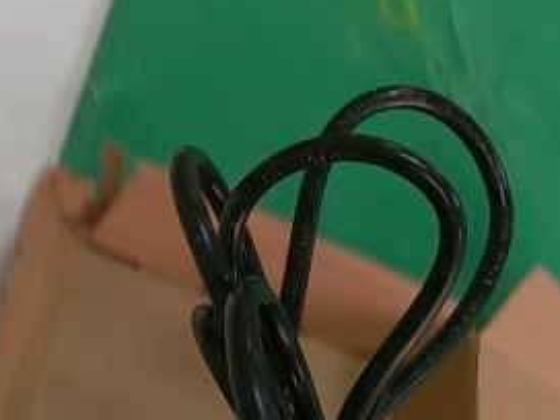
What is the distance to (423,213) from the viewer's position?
1.508 feet

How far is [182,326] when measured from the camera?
35.1 centimetres

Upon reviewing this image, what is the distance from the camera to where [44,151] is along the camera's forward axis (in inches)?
13.98

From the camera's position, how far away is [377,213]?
44.2 centimetres

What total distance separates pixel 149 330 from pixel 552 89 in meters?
0.37

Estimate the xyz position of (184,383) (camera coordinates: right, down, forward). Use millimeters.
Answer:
(-41, 73, 341)

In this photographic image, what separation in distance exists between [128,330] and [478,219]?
233 mm

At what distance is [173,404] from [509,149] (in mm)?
296

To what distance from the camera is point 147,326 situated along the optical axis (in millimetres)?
343

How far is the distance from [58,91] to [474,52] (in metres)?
0.30

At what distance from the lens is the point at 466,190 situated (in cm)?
48.6

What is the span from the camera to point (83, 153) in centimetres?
36.2

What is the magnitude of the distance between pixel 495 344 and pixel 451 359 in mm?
22

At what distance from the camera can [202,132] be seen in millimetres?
400

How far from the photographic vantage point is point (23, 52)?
369mm

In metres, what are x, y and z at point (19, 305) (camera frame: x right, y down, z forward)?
(-0.096, 0.035, 0.294)

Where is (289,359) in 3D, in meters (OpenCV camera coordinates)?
(0.002, 0.027, 0.149)
